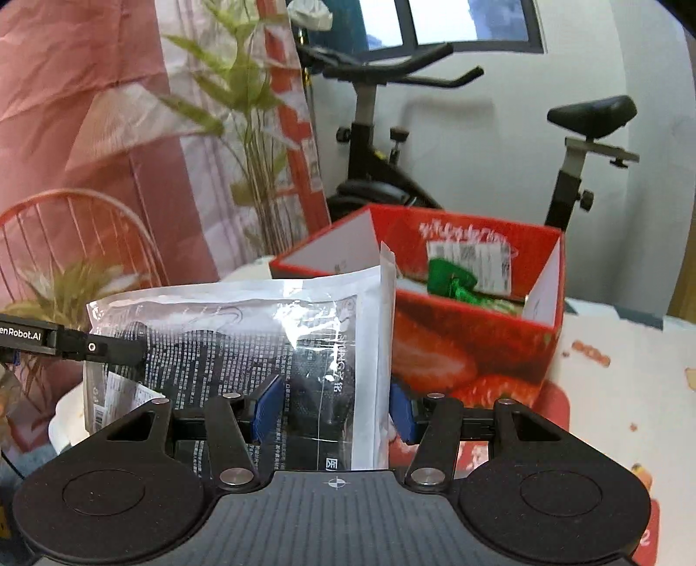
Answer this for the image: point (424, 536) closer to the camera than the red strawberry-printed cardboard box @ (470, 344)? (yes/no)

yes

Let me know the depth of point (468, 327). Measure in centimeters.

~24.8cm

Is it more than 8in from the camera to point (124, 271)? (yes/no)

yes

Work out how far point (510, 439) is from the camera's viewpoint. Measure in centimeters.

~6.5cm

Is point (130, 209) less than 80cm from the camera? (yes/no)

yes

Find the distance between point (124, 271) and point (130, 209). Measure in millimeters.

~106mm

